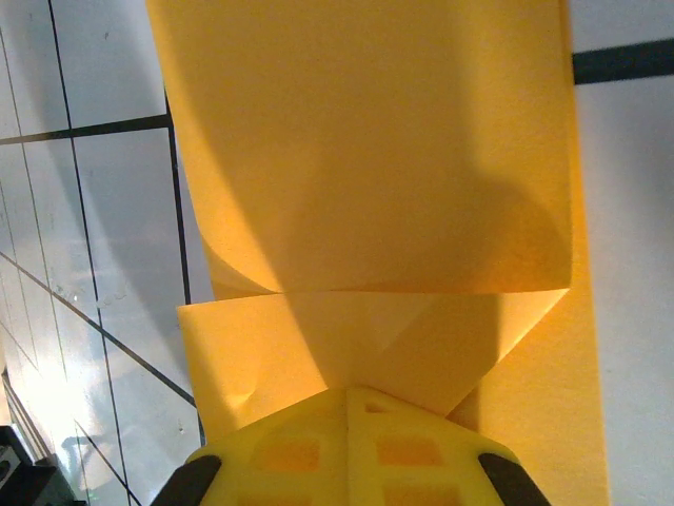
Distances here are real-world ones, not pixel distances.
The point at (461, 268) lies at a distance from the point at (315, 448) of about 38 millimetres.
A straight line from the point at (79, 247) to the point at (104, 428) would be 115 millimetres long.
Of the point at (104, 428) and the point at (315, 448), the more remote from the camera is the point at (104, 428).
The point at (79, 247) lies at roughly 218 millimetres from the camera.
